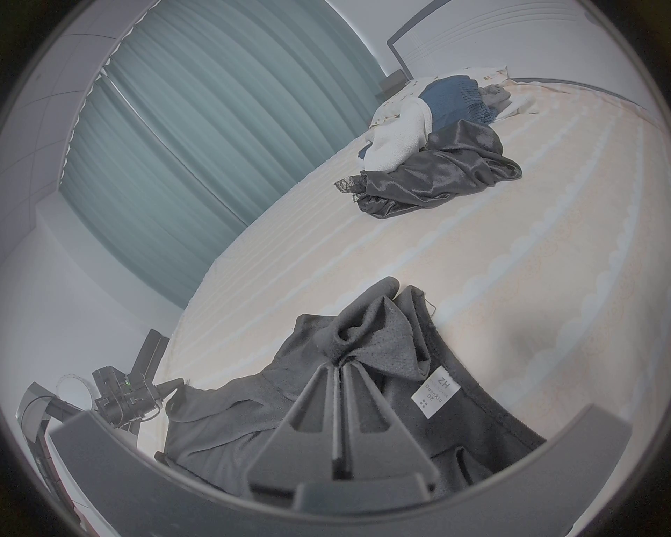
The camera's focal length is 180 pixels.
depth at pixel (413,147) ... 23.4 centimetres
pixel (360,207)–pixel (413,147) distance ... 13.7 centimetres
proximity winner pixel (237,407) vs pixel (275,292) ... pixel (237,407)
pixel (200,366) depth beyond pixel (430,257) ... 15.9 centimetres
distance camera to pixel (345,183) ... 28.1 centimetres
